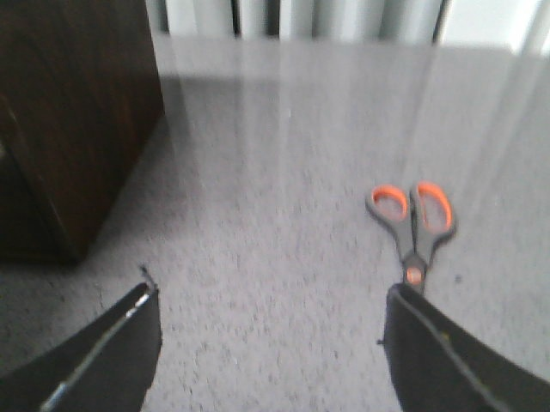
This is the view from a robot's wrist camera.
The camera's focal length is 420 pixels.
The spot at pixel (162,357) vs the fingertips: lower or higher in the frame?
Lower.
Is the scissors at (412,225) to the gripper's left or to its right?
Right.
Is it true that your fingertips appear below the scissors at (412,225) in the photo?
Yes.
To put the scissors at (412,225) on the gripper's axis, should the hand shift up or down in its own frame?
Down.
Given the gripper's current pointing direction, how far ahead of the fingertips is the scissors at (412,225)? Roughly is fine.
24 cm.
